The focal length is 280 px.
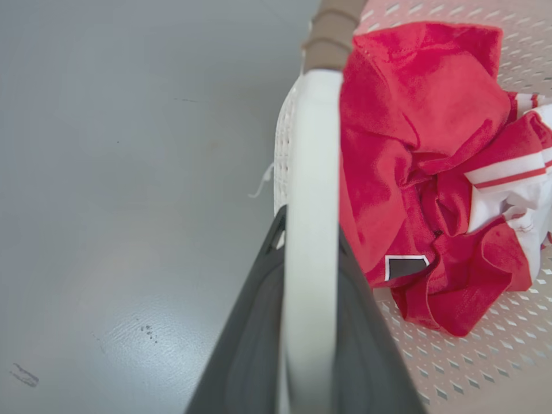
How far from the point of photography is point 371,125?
0.420 ft

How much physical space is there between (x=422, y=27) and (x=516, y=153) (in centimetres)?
9.7

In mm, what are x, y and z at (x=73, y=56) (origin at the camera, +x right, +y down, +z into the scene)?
(-163, -121, 226)

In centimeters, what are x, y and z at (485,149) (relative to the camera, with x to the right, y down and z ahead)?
(13.1, -3.6, 16.4)

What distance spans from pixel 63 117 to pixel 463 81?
277 millimetres

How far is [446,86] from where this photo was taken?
0.132 metres

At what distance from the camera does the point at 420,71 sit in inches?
5.04

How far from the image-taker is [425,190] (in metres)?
0.194

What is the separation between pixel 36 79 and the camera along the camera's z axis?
227mm

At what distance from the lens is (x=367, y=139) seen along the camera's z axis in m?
0.132

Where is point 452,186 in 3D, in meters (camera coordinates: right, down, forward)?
(0.121, -0.014, 0.183)

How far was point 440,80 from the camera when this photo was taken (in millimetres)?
130

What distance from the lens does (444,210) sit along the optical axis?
191mm

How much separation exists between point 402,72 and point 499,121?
76 millimetres

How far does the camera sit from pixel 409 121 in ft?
0.421
